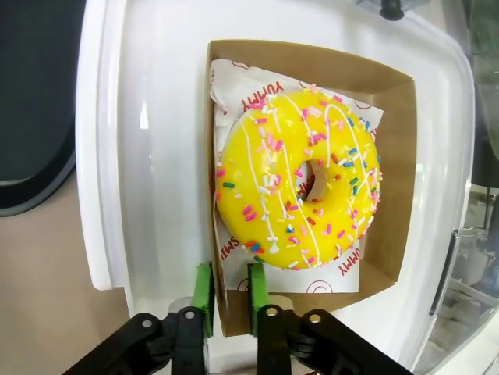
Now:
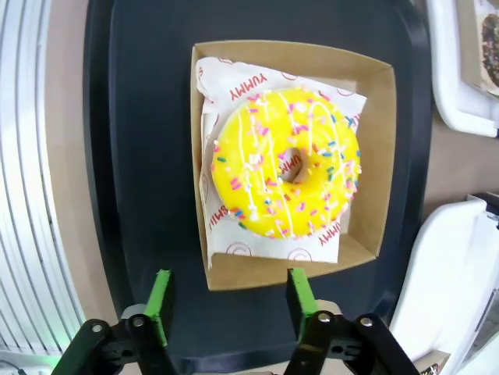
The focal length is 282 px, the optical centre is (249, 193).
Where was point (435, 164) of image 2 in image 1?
out of view
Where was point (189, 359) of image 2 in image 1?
out of view
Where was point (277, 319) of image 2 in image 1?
out of view
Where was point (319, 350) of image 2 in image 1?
on the gripper
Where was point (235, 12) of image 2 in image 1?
out of view
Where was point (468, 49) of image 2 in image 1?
out of view
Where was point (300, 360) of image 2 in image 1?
on the gripper
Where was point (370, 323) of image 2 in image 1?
on the gripper
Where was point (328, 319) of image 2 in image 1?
on the gripper
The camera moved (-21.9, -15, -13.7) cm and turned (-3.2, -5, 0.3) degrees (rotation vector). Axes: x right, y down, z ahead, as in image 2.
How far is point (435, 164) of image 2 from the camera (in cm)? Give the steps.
Same point in image 1: out of view, so can't triangulate
Depth ≈ 24.1 cm
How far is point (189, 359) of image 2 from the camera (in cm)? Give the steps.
Same point in image 1: out of view, so can't triangulate
Depth ≈ 21.8 cm
